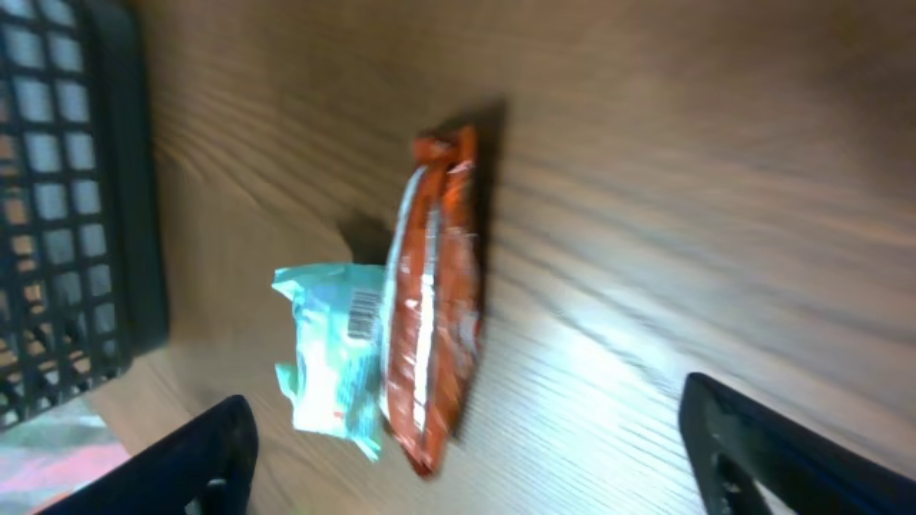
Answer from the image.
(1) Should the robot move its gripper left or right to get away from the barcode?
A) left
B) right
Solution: B) right
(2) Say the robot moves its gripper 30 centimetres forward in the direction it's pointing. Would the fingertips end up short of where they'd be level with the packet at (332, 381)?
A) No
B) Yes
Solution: A) No
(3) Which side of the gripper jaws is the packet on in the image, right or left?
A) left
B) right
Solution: A) left
